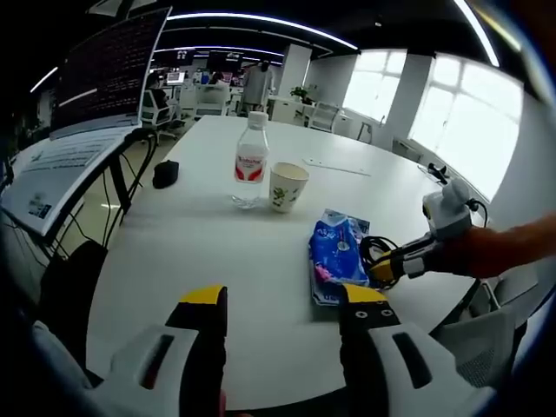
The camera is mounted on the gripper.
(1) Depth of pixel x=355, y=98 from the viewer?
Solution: Roughly 3.68 m from the viewpoint.
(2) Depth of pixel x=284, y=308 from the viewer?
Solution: Roughly 0.21 m from the viewpoint.
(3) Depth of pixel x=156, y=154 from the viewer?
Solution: Roughly 1.86 m from the viewpoint.
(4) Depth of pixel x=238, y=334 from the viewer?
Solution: Roughly 0.17 m from the viewpoint.
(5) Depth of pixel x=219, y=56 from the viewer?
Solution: Roughly 2.14 m from the viewpoint.
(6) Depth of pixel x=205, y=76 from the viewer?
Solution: Roughly 2.37 m from the viewpoint.
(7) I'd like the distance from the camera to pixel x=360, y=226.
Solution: I'd say 0.35 m.
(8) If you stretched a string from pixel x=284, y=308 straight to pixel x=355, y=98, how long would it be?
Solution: approx 4.80 m
